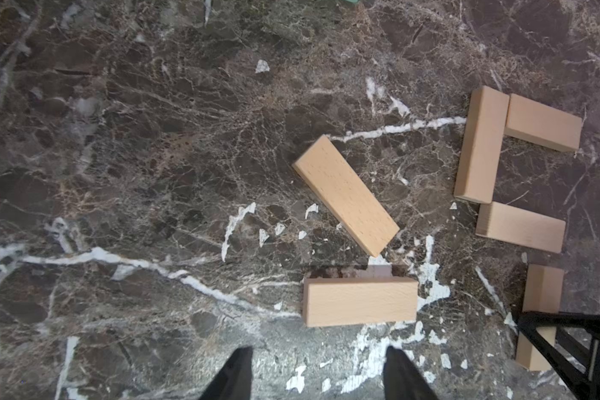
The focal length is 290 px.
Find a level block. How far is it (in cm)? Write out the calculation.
Pixel: (359, 302)
Endpoints: (359, 277), (361, 324)
Size in pixels = sqrt((361 - 359)^2 + (324 - 277)^2) = 47 px
Physical size ≈ 3.3 cm
Depth = focal length * physical size / size in pixels = 290 * 3.3 / 47 = 20.4 cm
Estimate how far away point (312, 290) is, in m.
0.202
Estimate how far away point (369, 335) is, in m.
0.231
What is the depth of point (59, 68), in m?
0.169
